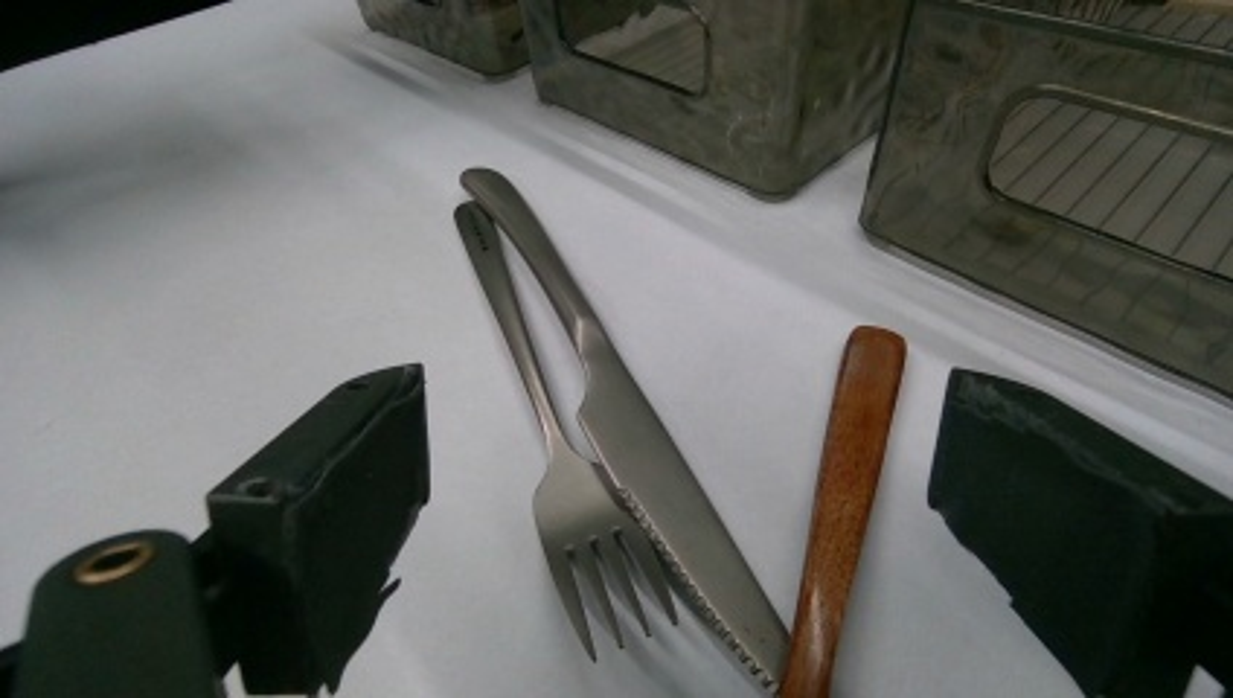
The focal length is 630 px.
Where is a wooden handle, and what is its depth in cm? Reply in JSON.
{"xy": [870, 370], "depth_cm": 17.0}
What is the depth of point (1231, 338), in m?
0.148
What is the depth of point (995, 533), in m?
0.079
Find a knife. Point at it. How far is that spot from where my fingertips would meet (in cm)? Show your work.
Where the fingertips would meet: at (665, 398), depth ≈ 11.2 cm
Knife: at (661, 495), depth ≈ 15.4 cm
Ahead = object depth − fingertip depth = 15.4 − 11.2 = 4.2 cm
Right of the fingertips ≈ 0.3 cm
Down from the fingertips ≈ 2.7 cm
Distance = √(ahead² + right² + down²) = √(4.2² + 0.3² + 2.7²) = 5.0 cm
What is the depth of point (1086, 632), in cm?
6.7
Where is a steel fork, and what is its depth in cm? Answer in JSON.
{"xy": [591, 536], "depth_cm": 15.1}
